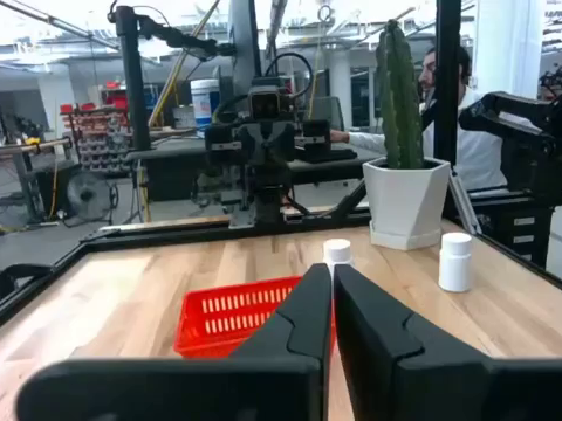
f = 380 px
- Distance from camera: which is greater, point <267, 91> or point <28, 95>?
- Point <28, 95>
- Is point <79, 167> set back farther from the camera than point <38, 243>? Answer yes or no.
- Yes
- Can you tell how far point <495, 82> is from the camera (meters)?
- 3.17 meters
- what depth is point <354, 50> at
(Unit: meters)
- 3.57 meters
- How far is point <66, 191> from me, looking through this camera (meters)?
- 3.41 meters
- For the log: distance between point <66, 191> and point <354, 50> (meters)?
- 2.92 meters
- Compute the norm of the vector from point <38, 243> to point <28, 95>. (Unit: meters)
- 1.88 meters
